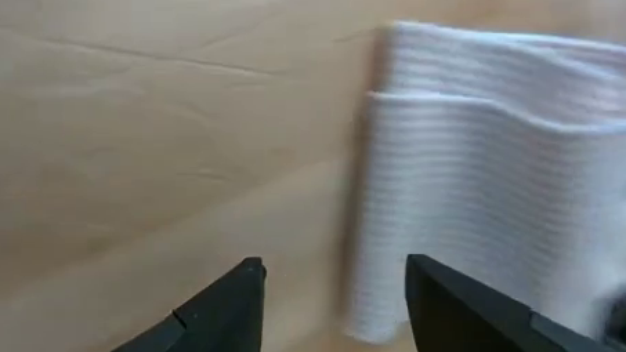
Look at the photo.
Determine whether pixel x=368, y=243 or pixel x=180, y=338 is closer to the camera.
Answer: pixel x=180, y=338
Out of pixel x=308, y=162 and pixel x=199, y=28, which one is the farther away?
Answer: pixel x=308, y=162
If I'm looking through this camera, how far away is pixel x=503, y=8?
Answer: 0.152 m
Pixel x=275, y=75 — depth?
Answer: 0.109 m
